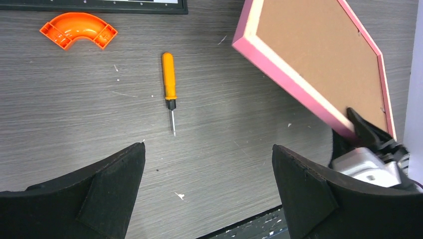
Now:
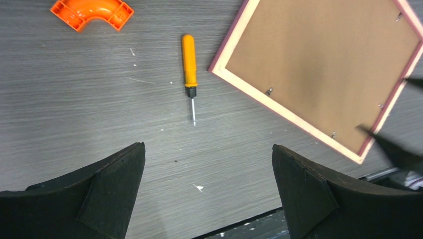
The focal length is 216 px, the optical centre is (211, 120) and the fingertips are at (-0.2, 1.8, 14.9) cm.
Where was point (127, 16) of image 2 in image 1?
[111, 36]
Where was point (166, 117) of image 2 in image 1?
[148, 128]
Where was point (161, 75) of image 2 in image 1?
[143, 89]
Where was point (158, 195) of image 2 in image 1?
[140, 204]
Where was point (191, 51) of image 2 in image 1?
[171, 67]
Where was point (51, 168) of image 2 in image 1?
[33, 178]
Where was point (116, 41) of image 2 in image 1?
[100, 58]
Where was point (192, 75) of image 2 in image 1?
[171, 89]
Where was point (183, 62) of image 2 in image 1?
[163, 77]
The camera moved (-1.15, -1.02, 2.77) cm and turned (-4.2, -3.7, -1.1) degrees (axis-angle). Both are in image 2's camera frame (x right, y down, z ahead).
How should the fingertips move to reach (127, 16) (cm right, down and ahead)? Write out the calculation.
Same point in image 1: (111, 36)
Lens distortion: small
Without the rotation = (111, 36) rotated by (4.2, 3.7, 1.1) degrees = (126, 18)
Disparity in y = 18 − 16 = 2 px, too small to triangulate
Estimated depth ≈ 26.9 cm
Right of the camera ≈ -10.5 cm
Down from the camera ≈ -13.2 cm
From the fingertips = (right, down, depth) − fingertips = (-10.5, -13.2, 26.9) − (-0.2, 1.8, 14.9) = (-10.3, -15.0, 12.0) cm
If I closed now, would that point be between the fingertips? no
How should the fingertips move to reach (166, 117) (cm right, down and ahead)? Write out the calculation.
Same point in image 1: (148, 128)
Lens distortion: small
Without the rotation = (148, 128) rotated by (4.2, 3.7, 1.1) degrees = (163, 111)
Disparity in y = 111 − 117 = -6 px, too small to triangulate
Estimated depth ≈ 33.2 cm
Right of the camera ≈ -6.8 cm
Down from the camera ≈ -0.6 cm
From the fingertips = (right, down, depth) − fingertips = (-6.8, -0.6, 33.2) − (-0.2, 1.8, 14.9) = (-6.6, -2.4, 18.3) cm
If I closed now, would that point be between the fingertips? no
